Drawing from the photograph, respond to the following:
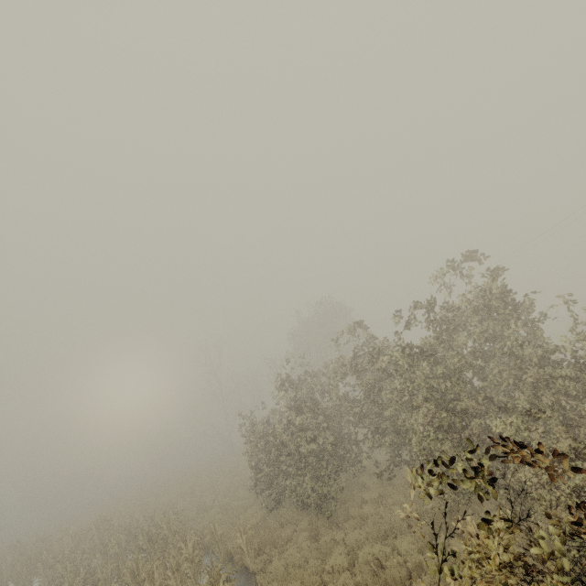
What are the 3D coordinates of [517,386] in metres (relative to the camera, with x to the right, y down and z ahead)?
(6.81, 2.85, 8.88)

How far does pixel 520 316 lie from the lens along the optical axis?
10.2m

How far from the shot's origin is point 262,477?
15172mm

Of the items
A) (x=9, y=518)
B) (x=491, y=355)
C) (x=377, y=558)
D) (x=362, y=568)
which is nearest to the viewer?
(x=362, y=568)

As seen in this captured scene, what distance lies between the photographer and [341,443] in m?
15.1

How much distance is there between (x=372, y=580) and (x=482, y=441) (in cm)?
466

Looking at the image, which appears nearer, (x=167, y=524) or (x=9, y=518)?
(x=167, y=524)

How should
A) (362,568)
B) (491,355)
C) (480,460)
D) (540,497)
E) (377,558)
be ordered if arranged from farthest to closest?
1. (491,355)
2. (377,558)
3. (362,568)
4. (540,497)
5. (480,460)

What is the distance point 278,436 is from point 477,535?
11.4 metres

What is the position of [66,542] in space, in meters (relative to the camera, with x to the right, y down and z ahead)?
(-15.78, 17.38, 20.41)

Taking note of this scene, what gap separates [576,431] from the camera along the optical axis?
24.5ft

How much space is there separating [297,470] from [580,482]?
10.9 m

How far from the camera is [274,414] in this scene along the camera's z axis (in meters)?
20.9

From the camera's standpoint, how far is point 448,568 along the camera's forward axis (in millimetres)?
2449

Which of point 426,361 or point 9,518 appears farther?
point 9,518

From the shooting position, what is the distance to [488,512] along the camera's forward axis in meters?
2.13

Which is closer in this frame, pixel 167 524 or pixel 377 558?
pixel 377 558

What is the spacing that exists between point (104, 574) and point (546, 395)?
1944cm

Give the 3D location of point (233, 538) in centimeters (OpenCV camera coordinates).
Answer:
(-273, 1120, 1334)

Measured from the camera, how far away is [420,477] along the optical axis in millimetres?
2365

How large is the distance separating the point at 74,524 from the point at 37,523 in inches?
742

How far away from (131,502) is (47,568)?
1365 cm

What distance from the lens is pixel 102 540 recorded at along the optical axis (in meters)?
17.5
